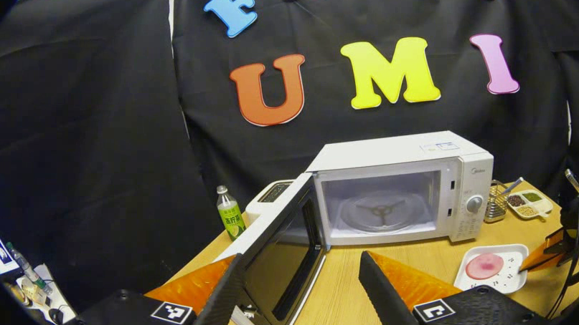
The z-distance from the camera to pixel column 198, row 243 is 93.2 cm.
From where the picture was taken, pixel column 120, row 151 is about 68.7 cm away.
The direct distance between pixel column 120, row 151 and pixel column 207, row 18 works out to 72.6 cm.
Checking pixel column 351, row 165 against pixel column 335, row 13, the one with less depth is pixel column 351, row 165.
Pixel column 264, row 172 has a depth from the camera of 89.4 cm.
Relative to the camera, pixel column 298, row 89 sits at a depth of 80.5 cm.
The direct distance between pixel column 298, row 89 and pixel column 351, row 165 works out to 48.1 cm.
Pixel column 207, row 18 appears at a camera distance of 77.7 cm.
